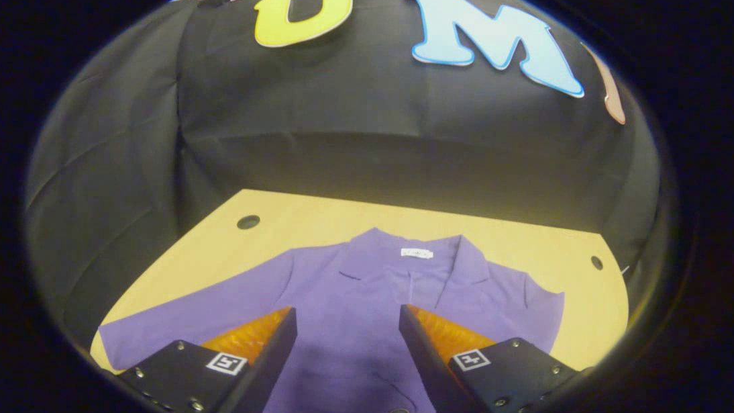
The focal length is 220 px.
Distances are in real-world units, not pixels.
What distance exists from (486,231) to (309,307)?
348 mm

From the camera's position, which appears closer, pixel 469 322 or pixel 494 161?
pixel 469 322

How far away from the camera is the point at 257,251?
0.323 meters

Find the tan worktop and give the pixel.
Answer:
[520,239]

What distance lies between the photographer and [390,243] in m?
0.338

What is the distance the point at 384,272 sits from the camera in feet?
0.944

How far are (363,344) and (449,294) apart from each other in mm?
136

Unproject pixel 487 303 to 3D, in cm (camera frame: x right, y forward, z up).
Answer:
(16.7, 23.0, -14.4)

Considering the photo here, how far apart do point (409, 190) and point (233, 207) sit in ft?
1.350

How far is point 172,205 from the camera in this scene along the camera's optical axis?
0.536 m

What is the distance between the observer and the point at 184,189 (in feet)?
1.915

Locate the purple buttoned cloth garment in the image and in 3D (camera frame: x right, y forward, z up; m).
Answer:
(352, 293), at (-0.017, 0.254, -0.125)

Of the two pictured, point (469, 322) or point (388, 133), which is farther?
point (388, 133)

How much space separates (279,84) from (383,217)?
1.282 ft

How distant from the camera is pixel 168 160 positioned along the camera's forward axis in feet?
1.602

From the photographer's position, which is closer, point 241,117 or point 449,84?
point 449,84

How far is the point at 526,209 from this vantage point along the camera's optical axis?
1.266 feet

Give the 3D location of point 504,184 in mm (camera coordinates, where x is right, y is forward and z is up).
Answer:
(281, 371, 54)

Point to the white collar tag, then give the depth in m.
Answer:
(416, 254), 0.322 m

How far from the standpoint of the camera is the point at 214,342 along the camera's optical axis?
69 millimetres
